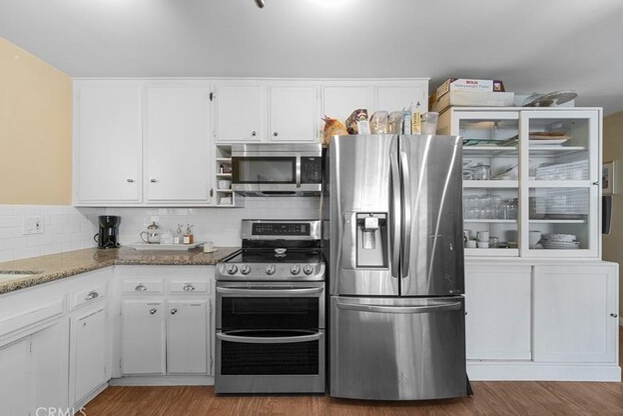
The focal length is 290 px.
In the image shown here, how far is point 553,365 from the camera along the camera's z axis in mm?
2177

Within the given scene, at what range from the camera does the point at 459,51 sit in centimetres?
206

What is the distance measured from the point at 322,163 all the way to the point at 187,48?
1.29 meters

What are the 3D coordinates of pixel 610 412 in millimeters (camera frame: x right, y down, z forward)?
(1922, 1313, 1851)

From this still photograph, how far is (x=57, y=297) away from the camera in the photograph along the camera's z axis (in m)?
1.61

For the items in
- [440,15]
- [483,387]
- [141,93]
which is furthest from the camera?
[141,93]

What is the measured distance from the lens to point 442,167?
1.89m

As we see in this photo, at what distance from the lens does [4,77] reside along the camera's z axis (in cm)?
194

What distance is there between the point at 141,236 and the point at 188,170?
832mm

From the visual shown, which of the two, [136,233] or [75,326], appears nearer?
[75,326]

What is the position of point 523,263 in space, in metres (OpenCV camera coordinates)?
(1.63, 0.42, 2.21)

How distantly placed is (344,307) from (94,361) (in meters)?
1.66

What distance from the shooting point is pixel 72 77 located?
247 centimetres

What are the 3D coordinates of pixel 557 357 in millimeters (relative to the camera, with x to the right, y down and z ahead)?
(1862, 1130, 2181)

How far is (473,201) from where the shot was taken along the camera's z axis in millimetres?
2408

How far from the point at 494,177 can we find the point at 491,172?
0.34ft

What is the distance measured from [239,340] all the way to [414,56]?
2.35 metres

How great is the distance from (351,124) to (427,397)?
191cm

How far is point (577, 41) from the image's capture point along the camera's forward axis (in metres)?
1.94

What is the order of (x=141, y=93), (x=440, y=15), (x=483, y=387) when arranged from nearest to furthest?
(x=440, y=15) → (x=483, y=387) → (x=141, y=93)

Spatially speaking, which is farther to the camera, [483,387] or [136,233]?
[136,233]

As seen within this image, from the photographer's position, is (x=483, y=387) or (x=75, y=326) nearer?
(x=75, y=326)

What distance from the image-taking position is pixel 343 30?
5.98 ft
